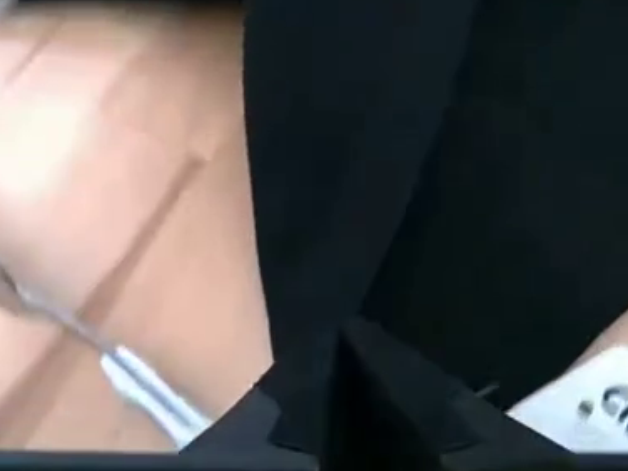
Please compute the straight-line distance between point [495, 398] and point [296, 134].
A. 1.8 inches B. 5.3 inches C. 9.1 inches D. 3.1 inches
D
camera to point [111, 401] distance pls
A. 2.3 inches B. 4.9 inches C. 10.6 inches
B
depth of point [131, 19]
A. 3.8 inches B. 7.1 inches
B
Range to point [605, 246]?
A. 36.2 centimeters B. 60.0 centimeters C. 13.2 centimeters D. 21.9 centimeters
C
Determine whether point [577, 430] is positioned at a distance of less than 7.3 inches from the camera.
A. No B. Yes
B
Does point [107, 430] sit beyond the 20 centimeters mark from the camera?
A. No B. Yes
A
